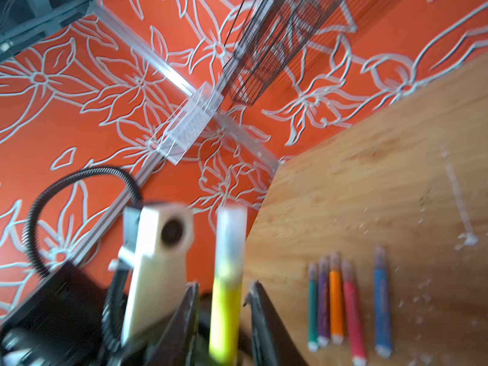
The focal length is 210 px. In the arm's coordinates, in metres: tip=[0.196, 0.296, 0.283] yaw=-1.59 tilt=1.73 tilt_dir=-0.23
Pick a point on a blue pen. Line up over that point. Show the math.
Blue pen: at (383, 346)
Where the gripper would land: below the image
Offset right in the image ≈ -0.020 m
Offset up in the image ≈ 0.118 m
Image right, in the arm's axes = (cos(yaw), sin(yaw)) = (cos(-1.59), sin(-1.59)) = (-0.019, -1.000)
Image up, in the arm's axes = (-sin(yaw), cos(yaw)) = (1.000, -0.019)
Move = offset right · image right + offset up · image up = -0.020 · (-0.019, -1.000) + 0.118 · (1.000, -0.019) = (0.118, 0.018) m
New position = tip + move = (0.196, 0.296) + (0.118, 0.018) = (0.314, 0.314) m
Distance to move = √(0.118² + 0.018²) = 0.119 m
Lined up before the move (within 0.02 m)? 0.119 ≥ 0.02, so no
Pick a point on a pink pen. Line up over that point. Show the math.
Pink pen: at (351, 296)
Where the gripper would land: below the image
Offset right in the image ≈ -0.014 m
Offset up in the image ≈ 0.186 m
Image right, in the arm's axes = (cos(yaw), sin(yaw)) = (cos(-1.59), sin(-1.59)) = (-0.019, -1.000)
Image up, in the arm's axes = (-sin(yaw), cos(yaw)) = (1.000, -0.019)
Move = offset right · image right + offset up · image up = -0.014 · (-0.019, -1.000) + 0.186 · (1.000, -0.019) = (0.186, 0.010) m
New position = tip + move = (0.196, 0.296) + (0.186, 0.010) = (0.382, 0.306) m
Distance to move = √(0.186² + 0.010²) = 0.186 m
Lined up before the move (within 0.02 m)? 0.186 ≥ 0.02, so no
